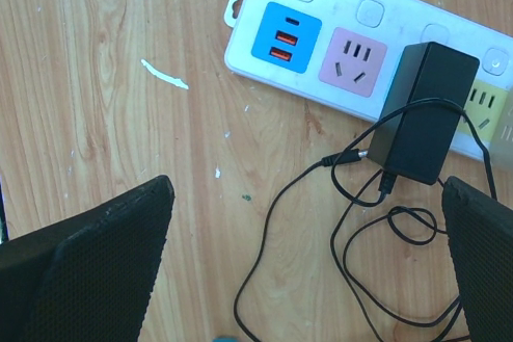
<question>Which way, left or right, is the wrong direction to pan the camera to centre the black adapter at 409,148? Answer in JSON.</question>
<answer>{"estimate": "left"}</answer>
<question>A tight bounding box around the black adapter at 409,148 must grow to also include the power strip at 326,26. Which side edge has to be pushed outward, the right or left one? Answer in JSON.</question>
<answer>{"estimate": "left"}</answer>
